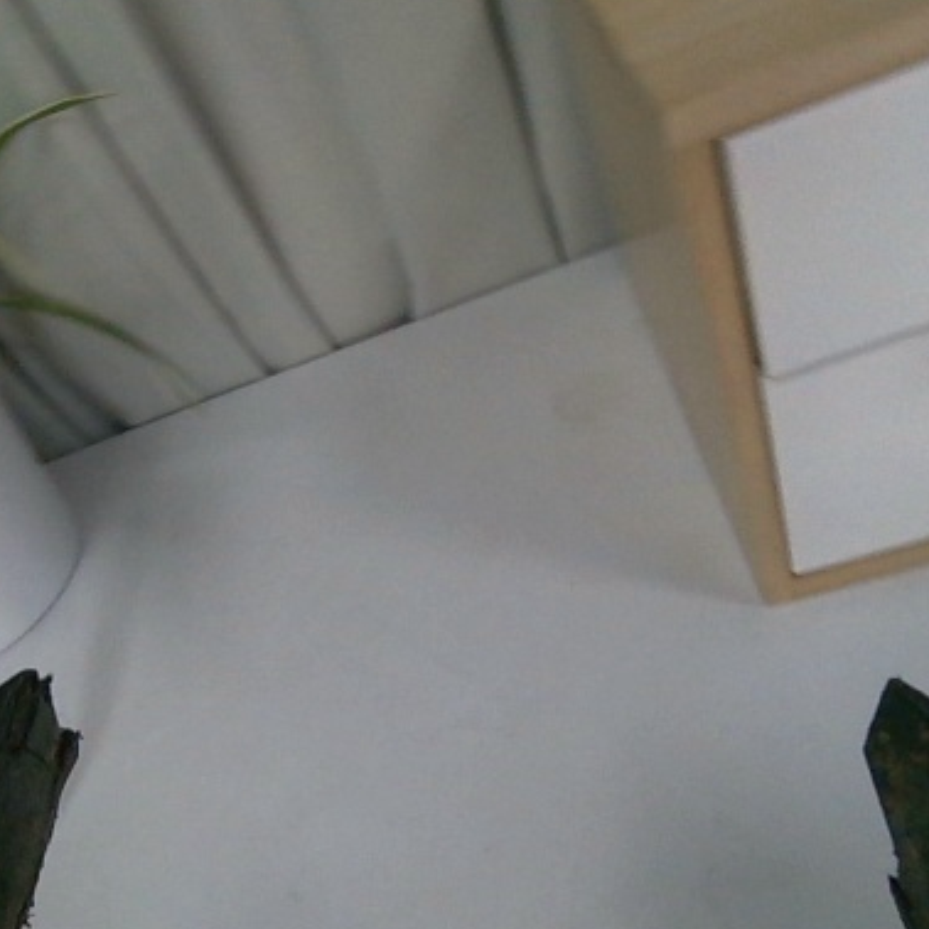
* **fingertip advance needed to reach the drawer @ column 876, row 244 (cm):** 20
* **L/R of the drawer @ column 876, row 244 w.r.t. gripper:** right
